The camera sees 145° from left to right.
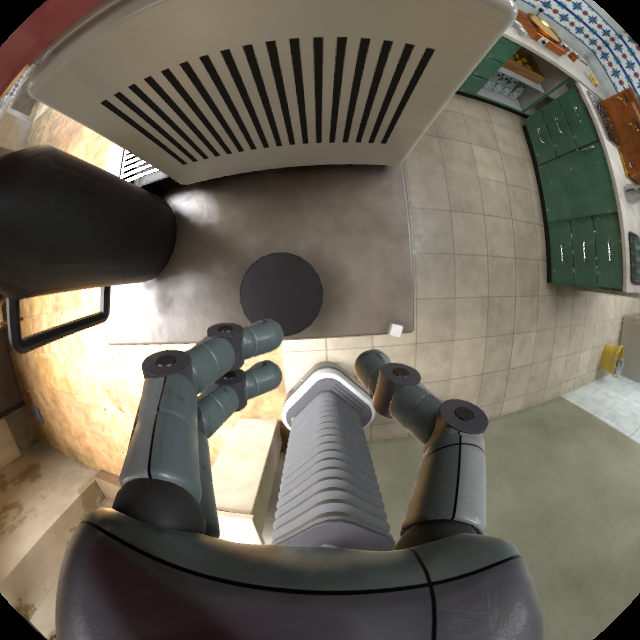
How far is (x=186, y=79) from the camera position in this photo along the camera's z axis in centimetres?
9.8

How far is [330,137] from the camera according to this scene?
21.3cm

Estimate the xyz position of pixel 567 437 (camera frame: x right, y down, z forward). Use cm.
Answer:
(194.2, 92.2, 114.9)

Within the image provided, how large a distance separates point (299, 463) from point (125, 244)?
0.973 meters

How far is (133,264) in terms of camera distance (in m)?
0.244

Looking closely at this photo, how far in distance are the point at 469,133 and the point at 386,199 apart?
197.9 cm

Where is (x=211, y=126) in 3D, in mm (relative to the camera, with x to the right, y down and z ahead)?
(-97, -173, 166)

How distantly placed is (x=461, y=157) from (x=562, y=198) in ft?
2.889

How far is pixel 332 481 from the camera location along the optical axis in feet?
2.277

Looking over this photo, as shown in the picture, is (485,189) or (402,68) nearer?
(402,68)

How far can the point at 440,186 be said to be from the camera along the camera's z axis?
1441 millimetres

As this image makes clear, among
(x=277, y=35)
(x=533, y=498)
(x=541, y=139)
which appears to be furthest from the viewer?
(x=541, y=139)

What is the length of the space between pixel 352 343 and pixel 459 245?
3.294 feet

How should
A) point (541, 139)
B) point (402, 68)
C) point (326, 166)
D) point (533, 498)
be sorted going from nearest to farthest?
point (402, 68), point (326, 166), point (533, 498), point (541, 139)

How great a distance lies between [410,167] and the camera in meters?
1.423

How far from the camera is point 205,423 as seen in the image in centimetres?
8.4

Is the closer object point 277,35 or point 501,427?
point 277,35

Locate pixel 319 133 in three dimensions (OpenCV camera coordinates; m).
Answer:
(0.000, -0.184, 0.204)

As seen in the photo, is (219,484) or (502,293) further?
(502,293)

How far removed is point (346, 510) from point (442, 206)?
5.760 ft

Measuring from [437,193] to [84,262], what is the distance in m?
1.832

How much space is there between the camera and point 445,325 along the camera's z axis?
1596 millimetres

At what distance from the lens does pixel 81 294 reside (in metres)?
1.551
